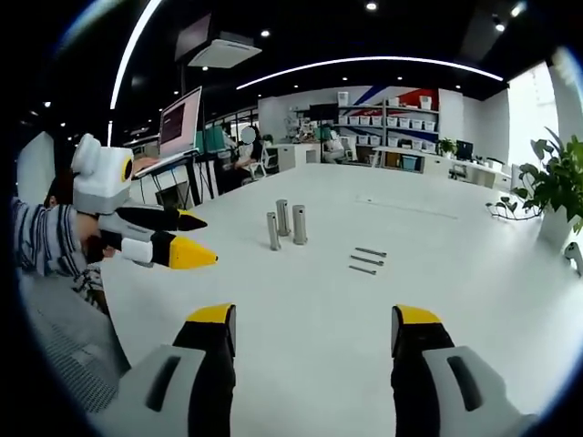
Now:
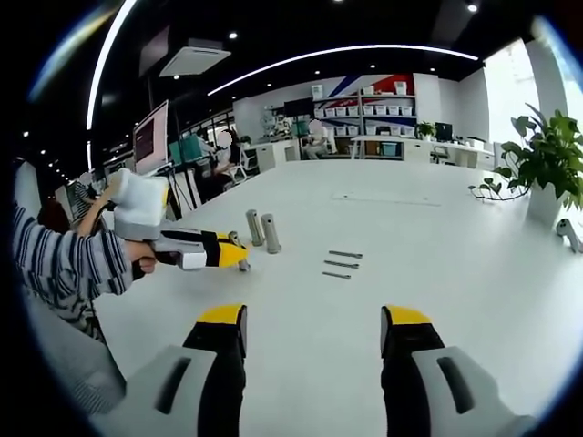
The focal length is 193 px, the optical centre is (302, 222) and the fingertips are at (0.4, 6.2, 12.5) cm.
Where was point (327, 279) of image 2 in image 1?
[353, 272]
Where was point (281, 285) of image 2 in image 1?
[308, 275]
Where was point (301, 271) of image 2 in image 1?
[327, 263]
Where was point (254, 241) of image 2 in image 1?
[281, 231]
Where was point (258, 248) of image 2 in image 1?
[284, 238]
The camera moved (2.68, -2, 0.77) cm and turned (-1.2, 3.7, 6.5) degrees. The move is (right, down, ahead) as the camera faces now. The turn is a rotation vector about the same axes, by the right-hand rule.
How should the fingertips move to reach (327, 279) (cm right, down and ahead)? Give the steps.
Match in image 1: (353, 272)
Lens distortion: too large to triangulate
Estimated depth ≈ 25.2 cm
Right of the camera ≈ 3.3 cm
Down from the camera ≈ 7.7 cm
Offset = (right, down, depth) - fingertips = (3.3, 7.7, 25.2) - (0.4, 6.2, 12.5) = (2.9, 1.5, 12.7) cm
Would the fingertips close on that exact spot? no
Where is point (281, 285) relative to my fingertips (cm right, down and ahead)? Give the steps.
Match in image 1: (308, 275)
Lens distortion: small
Corrected for the turn = (308, 275) rotated by (1.2, -3.7, -6.5) degrees = (301, 270)
Shift in x = 301 - 281 = 20 px
Pixels from centre = 301 - 302 = -1 px
Depth = (focal length * move right - pixels from centre * move ahead) / shift = (193 * 2.68 - (-1) * 0.77) / 20 = (517.24 - (-0.77)) / 20 = 518.01 / 20 = 25.9 cm
Right of the camera ≈ -2.9 cm
Down from the camera ≈ 8.8 cm
Offset = (right, down, depth) - fingertips = (-2.9, 8.8, 25.9) - (0.4, 6.2, 12.5) = (-3.3, 2.6, 13.4) cm
Would the fingertips close on that exact spot? no
